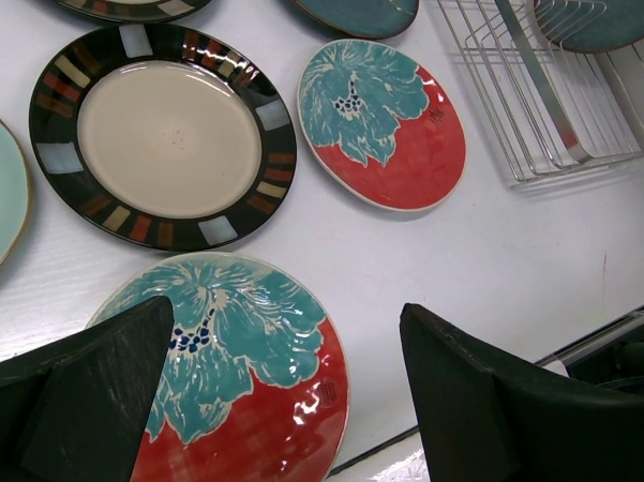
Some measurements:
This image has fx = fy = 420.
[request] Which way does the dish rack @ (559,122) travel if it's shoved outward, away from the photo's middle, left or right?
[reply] Right
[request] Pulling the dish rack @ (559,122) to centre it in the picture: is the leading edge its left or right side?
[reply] Left
